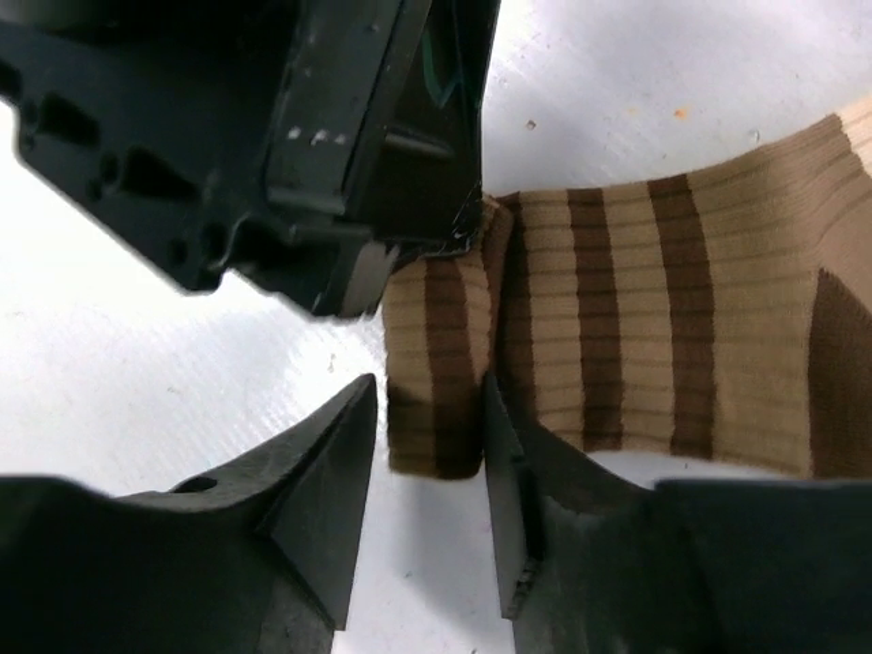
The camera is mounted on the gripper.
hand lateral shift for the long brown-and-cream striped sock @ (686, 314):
7.0 cm right
